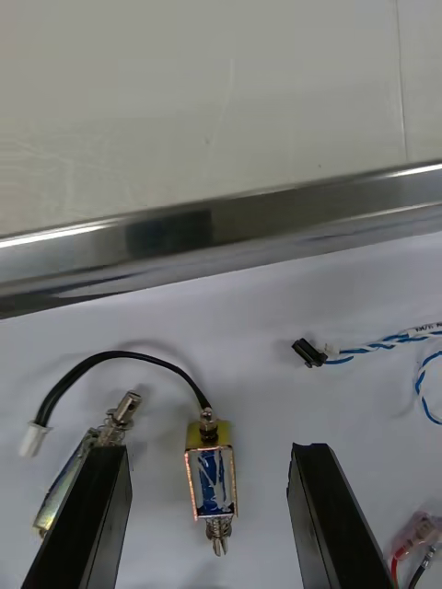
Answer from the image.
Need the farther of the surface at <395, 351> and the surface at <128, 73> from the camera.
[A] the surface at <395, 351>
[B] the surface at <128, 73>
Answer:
[A]
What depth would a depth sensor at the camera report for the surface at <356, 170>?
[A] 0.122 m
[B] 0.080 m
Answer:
[A]
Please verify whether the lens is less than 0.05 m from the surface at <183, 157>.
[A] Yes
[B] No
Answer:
[B]
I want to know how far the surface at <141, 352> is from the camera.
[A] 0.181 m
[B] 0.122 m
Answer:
[B]
